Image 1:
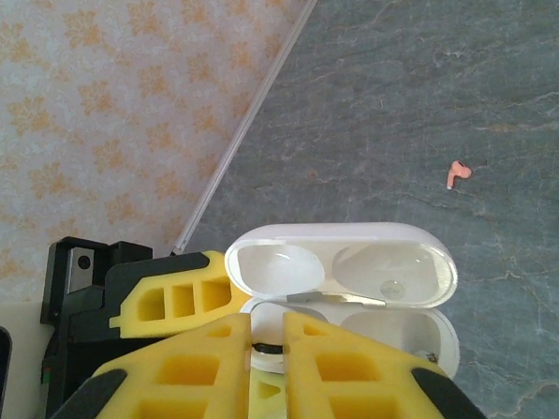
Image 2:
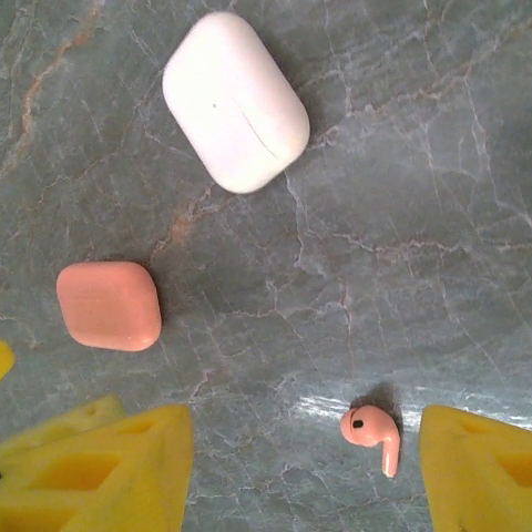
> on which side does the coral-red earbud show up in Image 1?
Right.
